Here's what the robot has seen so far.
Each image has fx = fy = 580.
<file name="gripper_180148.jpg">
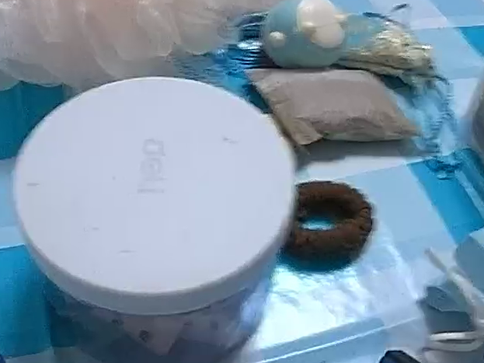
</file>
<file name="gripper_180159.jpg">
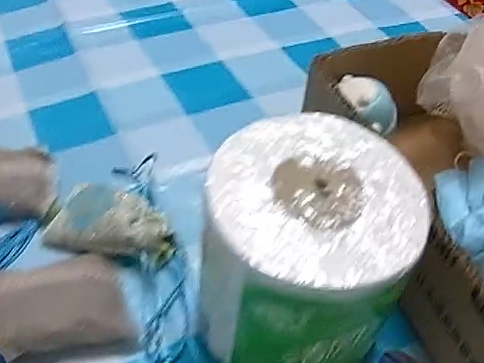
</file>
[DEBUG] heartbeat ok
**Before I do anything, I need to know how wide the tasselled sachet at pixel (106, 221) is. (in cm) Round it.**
5

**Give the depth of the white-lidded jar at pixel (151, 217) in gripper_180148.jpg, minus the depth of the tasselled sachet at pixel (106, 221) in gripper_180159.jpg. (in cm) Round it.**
-14

